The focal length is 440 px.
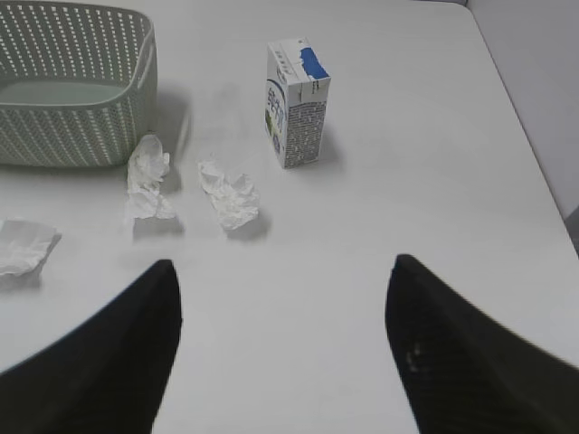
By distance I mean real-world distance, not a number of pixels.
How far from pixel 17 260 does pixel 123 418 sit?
342 mm

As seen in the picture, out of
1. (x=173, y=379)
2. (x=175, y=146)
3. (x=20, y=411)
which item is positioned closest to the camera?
(x=20, y=411)

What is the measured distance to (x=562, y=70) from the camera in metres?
0.452

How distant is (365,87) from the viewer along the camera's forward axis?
1.766ft

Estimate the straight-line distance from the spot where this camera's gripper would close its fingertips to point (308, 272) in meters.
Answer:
0.265

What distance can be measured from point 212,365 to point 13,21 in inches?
15.66

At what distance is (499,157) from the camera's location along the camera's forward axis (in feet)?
1.567

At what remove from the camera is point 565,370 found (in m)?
0.070

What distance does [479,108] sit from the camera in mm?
525

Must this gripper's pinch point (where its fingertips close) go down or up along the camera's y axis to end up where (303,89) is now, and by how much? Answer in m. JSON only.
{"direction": "up", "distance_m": 0.119}

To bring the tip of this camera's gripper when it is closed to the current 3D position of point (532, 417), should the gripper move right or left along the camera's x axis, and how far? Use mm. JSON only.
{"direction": "right", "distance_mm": 32}

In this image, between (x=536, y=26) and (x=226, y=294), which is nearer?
(x=226, y=294)

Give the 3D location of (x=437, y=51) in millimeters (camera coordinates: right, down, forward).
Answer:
(193, -198, 590)

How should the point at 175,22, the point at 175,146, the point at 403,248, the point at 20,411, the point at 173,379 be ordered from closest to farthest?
1. the point at 20,411
2. the point at 173,379
3. the point at 403,248
4. the point at 175,146
5. the point at 175,22

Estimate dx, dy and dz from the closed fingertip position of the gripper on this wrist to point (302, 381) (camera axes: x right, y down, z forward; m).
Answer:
(0.009, 0.107, 0.207)

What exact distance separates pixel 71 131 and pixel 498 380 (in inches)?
15.35

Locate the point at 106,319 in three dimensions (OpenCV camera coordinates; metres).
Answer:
(-0.036, 0.023, 0.087)

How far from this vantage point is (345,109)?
1.683ft

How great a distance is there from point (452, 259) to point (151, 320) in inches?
13.73

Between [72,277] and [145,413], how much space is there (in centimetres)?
31.6

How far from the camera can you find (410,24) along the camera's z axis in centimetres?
62.5

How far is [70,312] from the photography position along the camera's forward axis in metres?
0.353

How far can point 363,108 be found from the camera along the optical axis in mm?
514

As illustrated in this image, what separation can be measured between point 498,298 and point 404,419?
0.133 metres

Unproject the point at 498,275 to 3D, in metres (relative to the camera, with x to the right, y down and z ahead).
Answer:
(0.180, 0.065, 0.389)

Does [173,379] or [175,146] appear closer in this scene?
[173,379]

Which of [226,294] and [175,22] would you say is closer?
[226,294]
